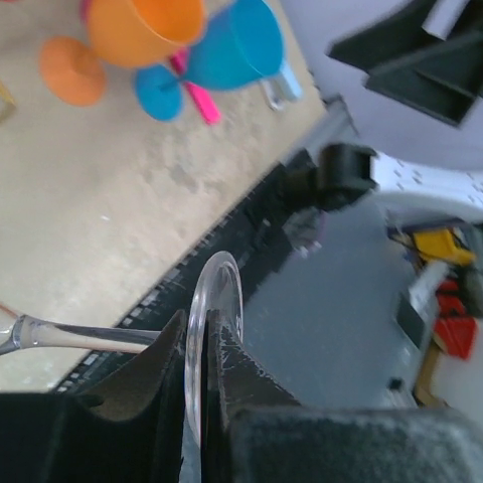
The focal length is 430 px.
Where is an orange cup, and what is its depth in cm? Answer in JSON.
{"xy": [140, 29], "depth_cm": 33.4}
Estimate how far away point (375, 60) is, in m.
0.393
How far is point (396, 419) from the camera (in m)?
0.034
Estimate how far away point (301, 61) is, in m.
0.794
